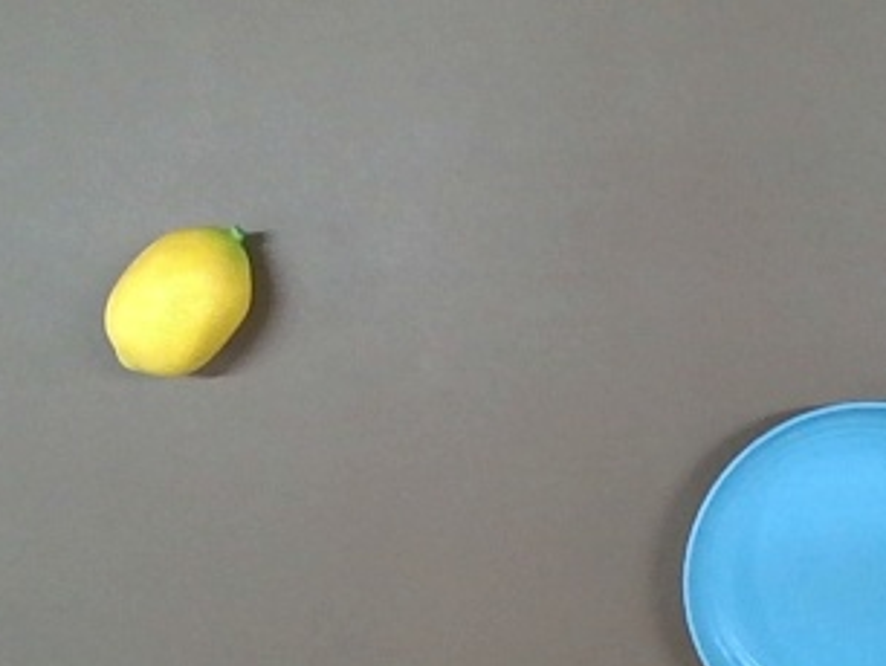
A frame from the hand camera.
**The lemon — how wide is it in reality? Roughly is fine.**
70 millimetres

